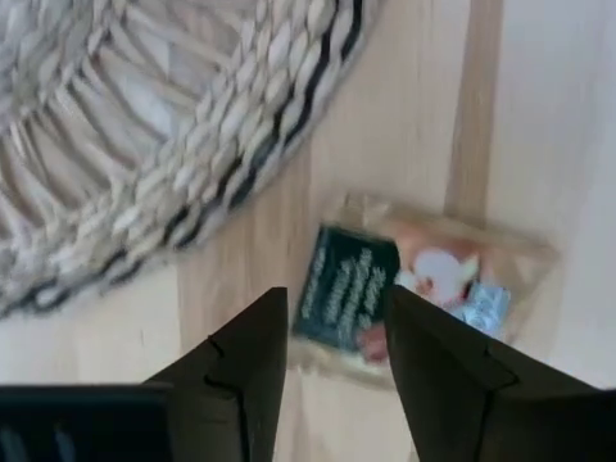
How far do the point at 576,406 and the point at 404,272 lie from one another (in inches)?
4.00

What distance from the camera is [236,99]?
0.127 m

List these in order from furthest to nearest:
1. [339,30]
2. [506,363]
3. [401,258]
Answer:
[401,258], [339,30], [506,363]

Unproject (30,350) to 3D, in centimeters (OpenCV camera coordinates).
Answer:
(-11.0, 4.8, 16.1)

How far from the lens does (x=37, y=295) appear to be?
14.9 cm

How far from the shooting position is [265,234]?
0.469 feet

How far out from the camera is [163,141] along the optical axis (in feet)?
0.434

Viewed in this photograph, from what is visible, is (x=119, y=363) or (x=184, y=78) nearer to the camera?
(x=184, y=78)

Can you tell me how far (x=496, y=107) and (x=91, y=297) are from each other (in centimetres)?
15.2

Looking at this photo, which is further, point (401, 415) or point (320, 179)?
point (401, 415)

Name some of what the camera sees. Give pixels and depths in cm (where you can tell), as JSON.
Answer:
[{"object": "beige tea sachet", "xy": [420, 289]}, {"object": "woven mat", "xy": [80, 141], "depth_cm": 13.5}]

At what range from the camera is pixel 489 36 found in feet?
0.405

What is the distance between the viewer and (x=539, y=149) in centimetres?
13.1

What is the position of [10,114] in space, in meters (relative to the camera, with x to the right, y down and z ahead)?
(-0.097, -0.038, 0.133)

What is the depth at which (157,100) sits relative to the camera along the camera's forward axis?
0.130 meters

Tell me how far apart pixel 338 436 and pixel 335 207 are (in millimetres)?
93

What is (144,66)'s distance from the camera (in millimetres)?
127

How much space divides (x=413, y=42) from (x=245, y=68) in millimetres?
51
